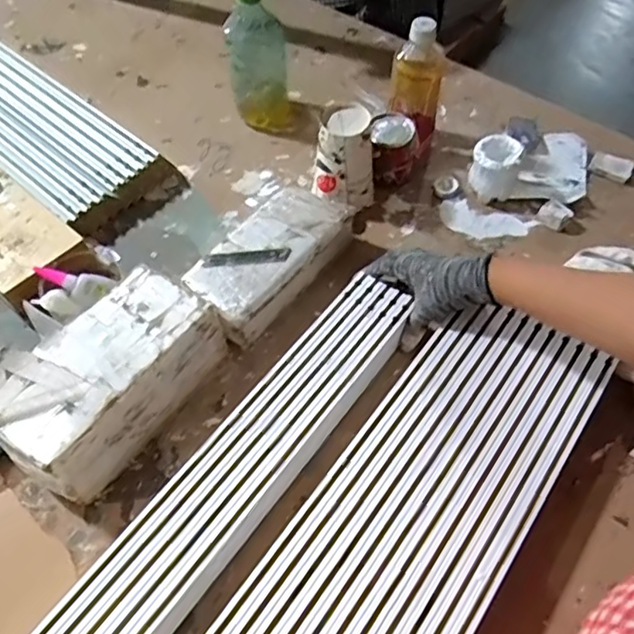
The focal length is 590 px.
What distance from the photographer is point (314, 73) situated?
3.219 feet

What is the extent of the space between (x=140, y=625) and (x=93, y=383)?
22.3cm

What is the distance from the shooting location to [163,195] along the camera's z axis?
83.4 cm

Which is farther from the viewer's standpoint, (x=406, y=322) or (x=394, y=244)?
(x=394, y=244)

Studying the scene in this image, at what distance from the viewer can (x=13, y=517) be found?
57.6cm

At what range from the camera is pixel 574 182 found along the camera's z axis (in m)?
0.817

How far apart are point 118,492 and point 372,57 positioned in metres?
0.810

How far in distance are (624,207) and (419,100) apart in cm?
32.2

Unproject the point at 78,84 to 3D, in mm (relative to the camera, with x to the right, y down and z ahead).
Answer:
(-411, -400, 1010)

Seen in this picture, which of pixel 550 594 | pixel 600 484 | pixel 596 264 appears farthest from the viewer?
pixel 596 264

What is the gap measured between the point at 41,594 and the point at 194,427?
20.3 cm

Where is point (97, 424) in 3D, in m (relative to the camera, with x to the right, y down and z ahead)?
(-0.200, 0.098, 0.535)

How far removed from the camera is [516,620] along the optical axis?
0.516m

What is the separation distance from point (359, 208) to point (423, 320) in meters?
0.218

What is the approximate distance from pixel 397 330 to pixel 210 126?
484 mm

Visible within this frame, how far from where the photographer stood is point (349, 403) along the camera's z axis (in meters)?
0.634

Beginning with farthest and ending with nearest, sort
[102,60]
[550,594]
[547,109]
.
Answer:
[102,60]
[547,109]
[550,594]

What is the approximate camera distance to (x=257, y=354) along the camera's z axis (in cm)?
68.8

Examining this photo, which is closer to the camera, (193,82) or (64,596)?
(64,596)

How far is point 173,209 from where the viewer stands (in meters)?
0.815

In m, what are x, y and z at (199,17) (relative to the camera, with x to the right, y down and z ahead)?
(-0.214, -0.544, 1.064)

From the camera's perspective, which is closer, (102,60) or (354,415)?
(354,415)

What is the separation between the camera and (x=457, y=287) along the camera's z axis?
0.596m
